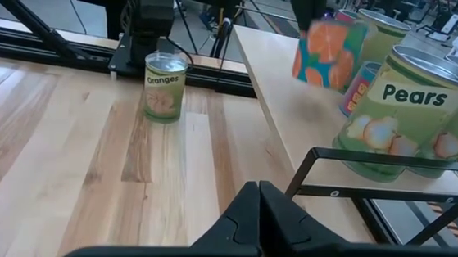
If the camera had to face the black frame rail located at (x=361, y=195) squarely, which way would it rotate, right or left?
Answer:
right
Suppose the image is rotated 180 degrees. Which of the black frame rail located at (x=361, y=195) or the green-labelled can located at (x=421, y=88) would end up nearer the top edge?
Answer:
the black frame rail
